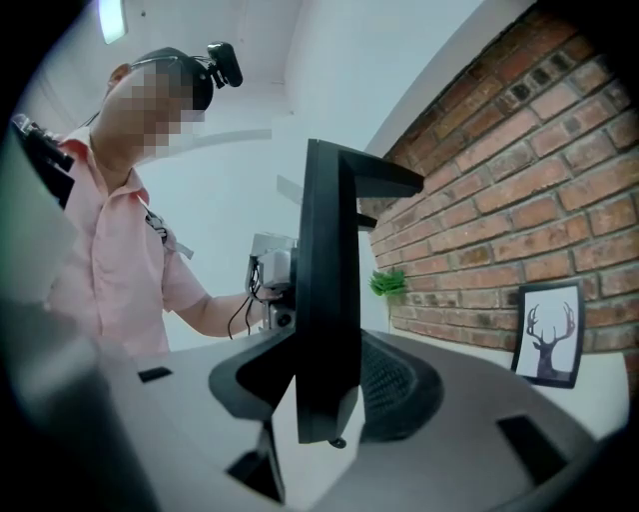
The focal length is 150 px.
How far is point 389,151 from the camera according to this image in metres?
0.47

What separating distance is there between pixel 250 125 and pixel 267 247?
1.19 metres

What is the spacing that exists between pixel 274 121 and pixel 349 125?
883 millimetres

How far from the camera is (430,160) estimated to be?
1.134ft

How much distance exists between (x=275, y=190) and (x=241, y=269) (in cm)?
47.7

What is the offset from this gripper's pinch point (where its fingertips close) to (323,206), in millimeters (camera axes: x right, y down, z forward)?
(7, -85, -6)

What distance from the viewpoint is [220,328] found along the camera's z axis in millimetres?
265

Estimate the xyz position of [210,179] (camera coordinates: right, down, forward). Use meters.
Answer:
(-0.672, -0.435, 0.709)

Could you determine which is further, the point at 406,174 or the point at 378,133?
the point at 378,133

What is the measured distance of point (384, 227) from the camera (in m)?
0.60

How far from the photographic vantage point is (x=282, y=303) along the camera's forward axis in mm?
175

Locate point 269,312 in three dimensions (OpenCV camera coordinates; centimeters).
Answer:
(-6.7, 7.2, 17.1)

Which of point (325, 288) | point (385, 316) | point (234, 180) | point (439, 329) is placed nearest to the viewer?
point (325, 288)

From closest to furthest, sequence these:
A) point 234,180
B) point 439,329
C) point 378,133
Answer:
point 378,133, point 439,329, point 234,180

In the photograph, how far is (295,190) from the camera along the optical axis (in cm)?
76.0

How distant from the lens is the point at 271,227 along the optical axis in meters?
0.75

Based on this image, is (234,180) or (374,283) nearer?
(374,283)

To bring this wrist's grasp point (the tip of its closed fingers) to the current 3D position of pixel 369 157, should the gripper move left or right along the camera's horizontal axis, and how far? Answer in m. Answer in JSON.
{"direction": "right", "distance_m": 0.044}

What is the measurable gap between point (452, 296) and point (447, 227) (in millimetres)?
205

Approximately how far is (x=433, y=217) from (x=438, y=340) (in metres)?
0.42

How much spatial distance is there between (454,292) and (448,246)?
0.14 metres

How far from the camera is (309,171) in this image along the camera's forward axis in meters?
0.10

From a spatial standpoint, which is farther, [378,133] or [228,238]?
[228,238]

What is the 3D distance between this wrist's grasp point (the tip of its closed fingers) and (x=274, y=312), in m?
0.08

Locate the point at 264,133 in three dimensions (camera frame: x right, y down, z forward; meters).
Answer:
(-0.427, -0.850, 0.860)

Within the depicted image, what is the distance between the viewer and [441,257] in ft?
1.26

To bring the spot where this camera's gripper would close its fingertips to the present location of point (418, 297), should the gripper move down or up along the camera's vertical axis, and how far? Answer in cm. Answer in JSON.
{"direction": "down", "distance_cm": 10.8}
